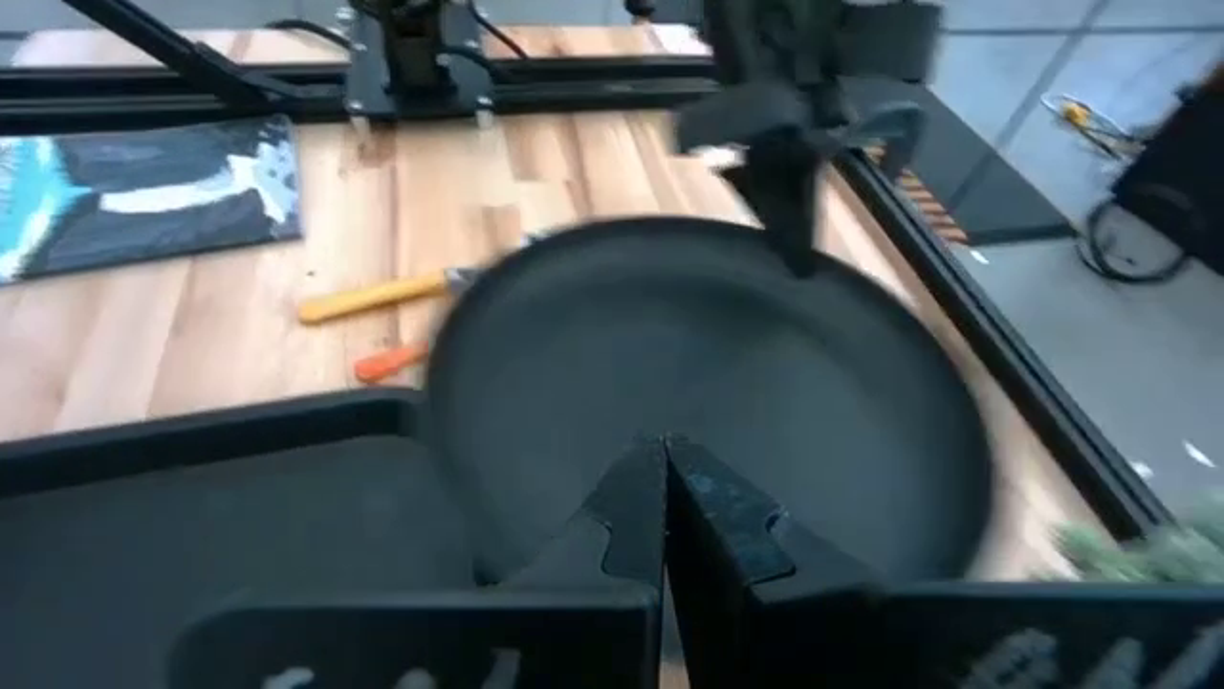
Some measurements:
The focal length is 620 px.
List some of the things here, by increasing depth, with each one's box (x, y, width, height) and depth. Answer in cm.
1. green plant: [1058, 496, 166, 88], 22.2 cm
2. black tray: [0, 390, 472, 299], 29.8 cm
3. orange handled tool: [354, 344, 74, 41], 37.5 cm
4. yellow handled tool: [298, 270, 155, 53], 39.7 cm

